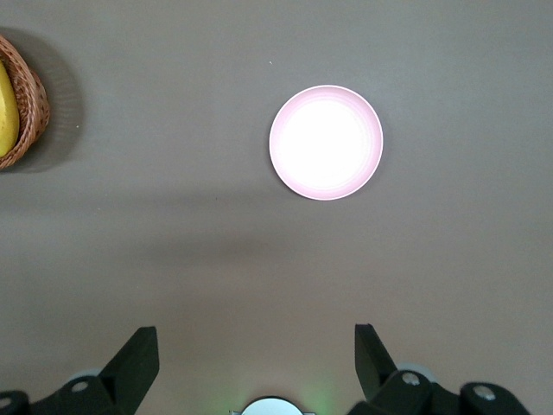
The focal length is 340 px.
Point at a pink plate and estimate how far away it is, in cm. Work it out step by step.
Position in the image: (325, 140)
Edge pixels: (326, 86), (326, 200)
Apparent size = 200 - 86 = 114 px
Actual size ≈ 19.7 cm
Distance = focal length × actual size / apparent size = 340 × 19.7 / 114 = 58.8 cm
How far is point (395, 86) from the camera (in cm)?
57.8
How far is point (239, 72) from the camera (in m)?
0.58
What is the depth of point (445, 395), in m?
0.10
